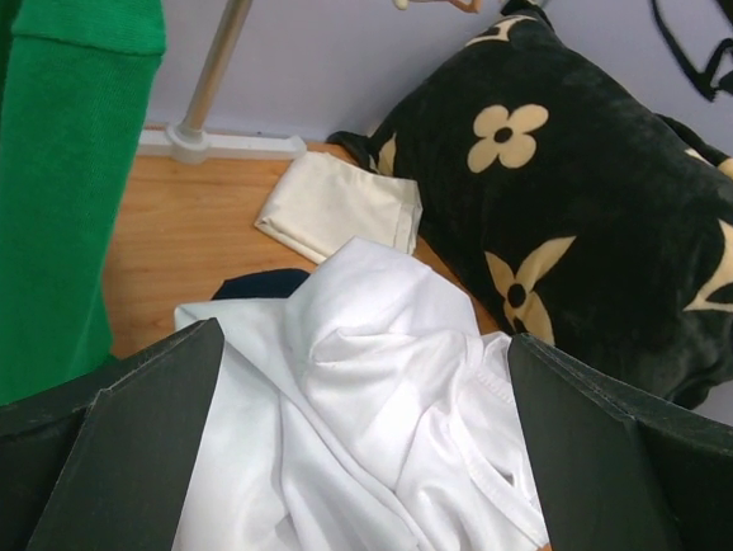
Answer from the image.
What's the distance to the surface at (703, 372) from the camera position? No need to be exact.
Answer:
about 58cm
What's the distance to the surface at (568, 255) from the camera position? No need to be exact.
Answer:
about 59cm
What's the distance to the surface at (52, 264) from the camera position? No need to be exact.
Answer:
about 16cm
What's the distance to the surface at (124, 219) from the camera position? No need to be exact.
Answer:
about 54cm
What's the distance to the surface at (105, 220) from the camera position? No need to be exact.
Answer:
about 16cm
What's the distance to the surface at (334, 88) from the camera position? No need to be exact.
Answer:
about 83cm
